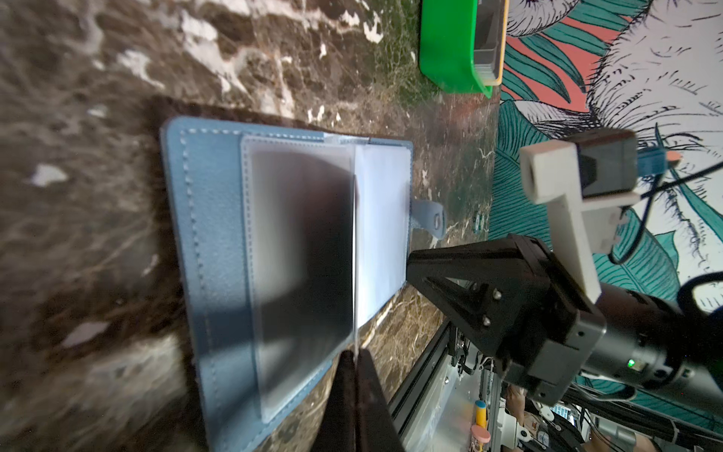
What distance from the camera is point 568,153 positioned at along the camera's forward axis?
13.4 cm

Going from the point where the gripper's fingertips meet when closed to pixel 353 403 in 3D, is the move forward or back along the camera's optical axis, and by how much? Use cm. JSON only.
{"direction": "back", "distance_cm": 2.6}

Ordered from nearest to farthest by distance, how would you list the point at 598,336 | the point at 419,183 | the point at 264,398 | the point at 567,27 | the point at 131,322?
1. the point at 131,322
2. the point at 264,398
3. the point at 598,336
4. the point at 419,183
5. the point at 567,27

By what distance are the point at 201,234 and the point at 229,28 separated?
0.06 m

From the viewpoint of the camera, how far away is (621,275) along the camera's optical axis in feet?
1.80

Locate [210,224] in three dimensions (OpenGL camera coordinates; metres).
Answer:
(-0.040, -0.002, -0.071)

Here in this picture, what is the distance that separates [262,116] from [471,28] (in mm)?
152

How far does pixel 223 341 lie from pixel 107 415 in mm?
28

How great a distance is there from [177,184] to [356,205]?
0.08 m

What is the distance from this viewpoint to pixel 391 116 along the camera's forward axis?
0.556ft

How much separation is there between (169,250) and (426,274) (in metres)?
0.16

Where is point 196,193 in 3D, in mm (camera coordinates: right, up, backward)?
(-42, 6, -67)

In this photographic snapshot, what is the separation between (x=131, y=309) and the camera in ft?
0.21

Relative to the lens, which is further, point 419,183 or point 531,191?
point 419,183

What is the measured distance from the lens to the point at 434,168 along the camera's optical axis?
249mm

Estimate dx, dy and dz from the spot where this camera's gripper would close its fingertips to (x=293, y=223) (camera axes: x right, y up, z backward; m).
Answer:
(-0.021, 0.049, 0.000)

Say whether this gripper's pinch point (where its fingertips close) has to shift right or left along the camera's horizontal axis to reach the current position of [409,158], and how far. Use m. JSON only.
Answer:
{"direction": "right", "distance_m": 0.040}

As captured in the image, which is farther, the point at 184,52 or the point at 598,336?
the point at 598,336

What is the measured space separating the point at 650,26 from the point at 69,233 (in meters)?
0.84

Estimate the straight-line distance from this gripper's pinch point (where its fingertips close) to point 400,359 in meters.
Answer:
0.15

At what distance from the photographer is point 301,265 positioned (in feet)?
0.33

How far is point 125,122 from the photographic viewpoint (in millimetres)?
61

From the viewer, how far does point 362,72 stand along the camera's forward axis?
13.7 centimetres

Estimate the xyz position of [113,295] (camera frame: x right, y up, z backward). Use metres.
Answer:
(-0.059, -0.018, -0.062)

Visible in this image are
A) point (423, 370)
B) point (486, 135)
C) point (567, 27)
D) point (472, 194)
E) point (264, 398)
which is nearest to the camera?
point (264, 398)

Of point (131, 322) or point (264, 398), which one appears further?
point (264, 398)

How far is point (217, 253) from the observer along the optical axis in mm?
73
